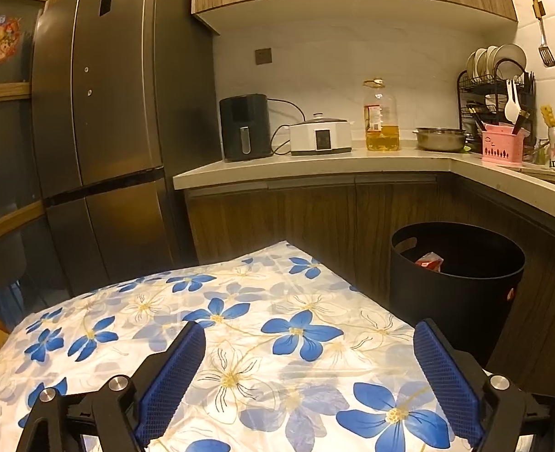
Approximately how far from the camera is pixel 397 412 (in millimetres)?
199

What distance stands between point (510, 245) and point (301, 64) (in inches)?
51.34

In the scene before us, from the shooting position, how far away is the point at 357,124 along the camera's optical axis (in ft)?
4.38

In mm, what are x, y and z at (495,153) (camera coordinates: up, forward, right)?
(266, 723, 723)

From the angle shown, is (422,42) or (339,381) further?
(422,42)

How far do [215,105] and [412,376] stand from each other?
1.46m

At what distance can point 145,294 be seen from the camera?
472 millimetres

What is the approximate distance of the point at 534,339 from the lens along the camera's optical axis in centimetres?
38.0

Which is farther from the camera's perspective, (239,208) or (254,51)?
(254,51)

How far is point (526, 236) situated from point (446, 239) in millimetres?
232

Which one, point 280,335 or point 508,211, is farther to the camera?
point 508,211

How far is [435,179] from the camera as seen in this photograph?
85.6 centimetres

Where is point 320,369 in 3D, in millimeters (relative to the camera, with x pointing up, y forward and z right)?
(-152, 269, 43)

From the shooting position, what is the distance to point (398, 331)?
0.32m

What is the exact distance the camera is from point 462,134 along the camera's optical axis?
104.9cm

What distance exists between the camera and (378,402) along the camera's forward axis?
8.51 inches

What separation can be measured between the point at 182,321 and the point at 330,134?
0.94m
